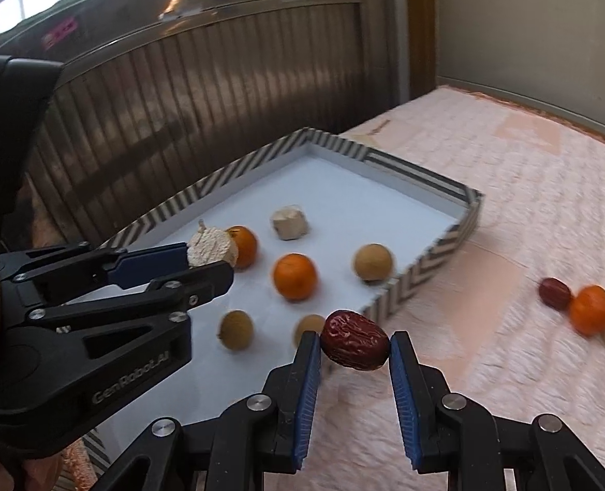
The camera depth at the spot at pixel (472, 148) is 13.7 in.
The distance from the camera to the spot at pixel (576, 226) is 8.7 in.
From the lens, the spot at pixel (390, 475) is about 5.0 in away.
From the viewpoint of this photo, the spot at pixel (440, 212) is 10.3 in away.
From the look of it, the spot at pixel (184, 357) is 4.0 in from the camera.
